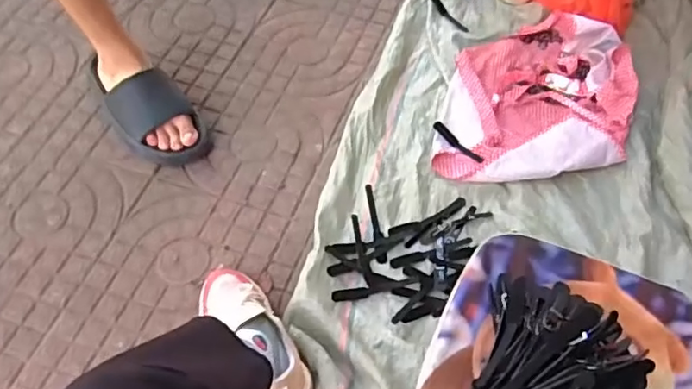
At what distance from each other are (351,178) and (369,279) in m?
0.195

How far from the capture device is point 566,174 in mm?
1029

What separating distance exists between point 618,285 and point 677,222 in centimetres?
42.4

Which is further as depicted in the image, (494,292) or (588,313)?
(494,292)

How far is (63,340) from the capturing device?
90.9 centimetres

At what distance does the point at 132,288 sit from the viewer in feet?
3.139

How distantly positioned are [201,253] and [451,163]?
448 millimetres

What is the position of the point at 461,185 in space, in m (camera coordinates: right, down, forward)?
(0.206, -0.016, 1.026)

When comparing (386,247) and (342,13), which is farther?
(342,13)

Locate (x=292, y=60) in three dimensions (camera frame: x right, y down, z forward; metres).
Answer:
(-0.100, -0.271, 1.238)

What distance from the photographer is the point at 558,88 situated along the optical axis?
3.757 feet

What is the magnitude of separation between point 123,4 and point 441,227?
2.821 ft

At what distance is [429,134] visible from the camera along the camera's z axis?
43.06 inches

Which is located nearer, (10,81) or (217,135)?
(217,135)

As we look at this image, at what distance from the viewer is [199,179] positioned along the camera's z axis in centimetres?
106.2

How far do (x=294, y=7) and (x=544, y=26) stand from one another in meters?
0.548

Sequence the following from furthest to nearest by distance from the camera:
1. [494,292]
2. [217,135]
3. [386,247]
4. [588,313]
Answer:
1. [217,135]
2. [386,247]
3. [494,292]
4. [588,313]

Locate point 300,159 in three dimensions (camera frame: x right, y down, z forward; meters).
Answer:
(-0.075, -0.063, 1.086)

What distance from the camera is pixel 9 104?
1.189 metres

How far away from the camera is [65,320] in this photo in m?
0.931

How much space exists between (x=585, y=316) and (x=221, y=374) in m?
0.352

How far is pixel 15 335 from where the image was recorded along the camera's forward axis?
0.921m

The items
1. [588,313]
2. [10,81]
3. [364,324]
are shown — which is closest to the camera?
[588,313]
